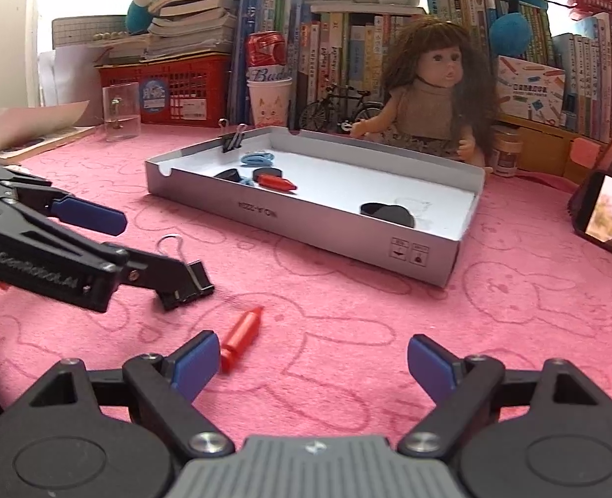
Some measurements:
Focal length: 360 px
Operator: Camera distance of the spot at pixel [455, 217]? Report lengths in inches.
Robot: 13.2
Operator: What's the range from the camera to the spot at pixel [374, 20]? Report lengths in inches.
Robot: 22.0
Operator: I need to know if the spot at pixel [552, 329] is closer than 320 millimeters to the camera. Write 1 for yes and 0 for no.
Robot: 1
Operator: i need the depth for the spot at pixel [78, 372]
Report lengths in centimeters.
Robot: 7.5
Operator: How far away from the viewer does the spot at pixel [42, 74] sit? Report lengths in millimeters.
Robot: 606
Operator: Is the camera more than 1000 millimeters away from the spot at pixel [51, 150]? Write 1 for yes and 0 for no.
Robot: 0
